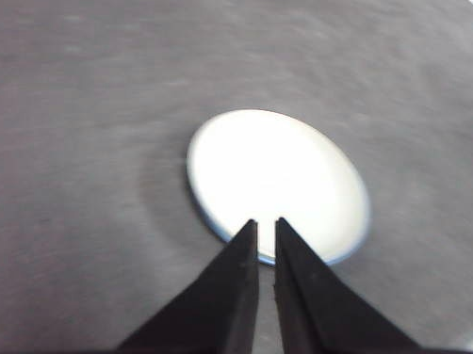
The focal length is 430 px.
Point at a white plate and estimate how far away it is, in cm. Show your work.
Location: (263, 166)
Edges: (191, 187), (363, 184)
Span in pixels = sqrt((363 - 191)**2 + (187 - 184)**2) = 172 px
Physical span ~ 20.9 cm
Depth = focal length * physical span / span in pixels = 430 * 20.9 / 172 = 52.2 cm
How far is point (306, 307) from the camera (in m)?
0.08
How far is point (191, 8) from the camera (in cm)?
73.3
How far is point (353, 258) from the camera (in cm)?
46.4
